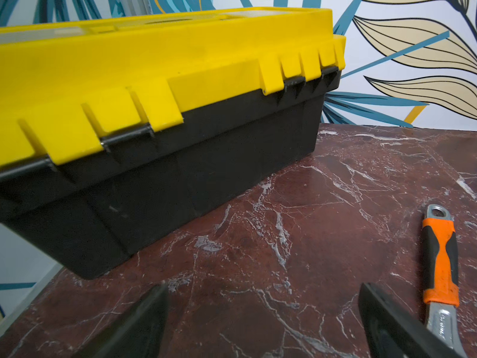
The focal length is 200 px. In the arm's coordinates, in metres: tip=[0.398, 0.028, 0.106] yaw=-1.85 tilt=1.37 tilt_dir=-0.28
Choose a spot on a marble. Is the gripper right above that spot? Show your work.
Marble: at (264, 269)
Where the gripper would land: (262, 351)
Gap right in the image ≈ 0.002 m
Gap up in the image ≈ 0.062 m
Image right, in the arm's axes = (cos(yaw), sin(yaw)) = (cos(-1.85), sin(-1.85)) = (-0.276, -0.961)
Image up, in the arm's axes = (-sin(yaw), cos(yaw)) = (0.961, -0.276)
Move = gap right · image right + gap up · image up = 0.002 · (-0.276, -0.961) + 0.062 · (0.961, -0.276) = (0.059, -0.019) m
Target = tip + move = (0.398, 0.028) + (0.059, -0.019) = (0.457, 0.009) m
Distance to move = √(0.059² + (-0.019)²) = 0.062 m
Lined up (within 0.02 m)? 0.062 ≥ 0.02, so no
